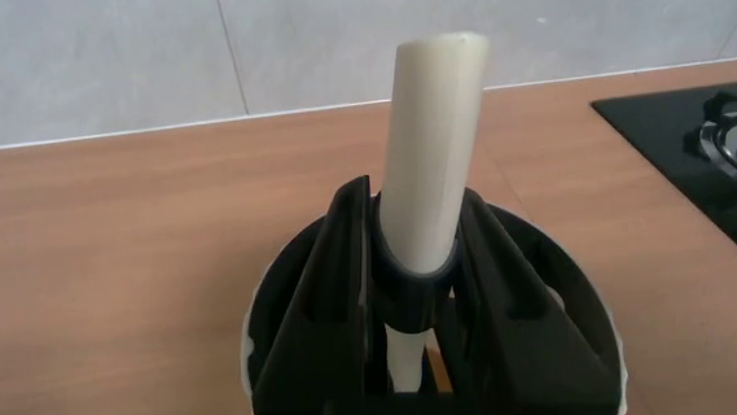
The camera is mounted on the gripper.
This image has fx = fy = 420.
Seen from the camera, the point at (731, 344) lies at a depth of 363 mm.
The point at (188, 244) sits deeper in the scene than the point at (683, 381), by 102 mm.
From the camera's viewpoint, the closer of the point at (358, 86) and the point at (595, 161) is the point at (595, 161).
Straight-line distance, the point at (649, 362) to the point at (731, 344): 77 mm.
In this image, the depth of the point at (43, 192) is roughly 507 mm.
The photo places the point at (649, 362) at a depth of 363 mm.
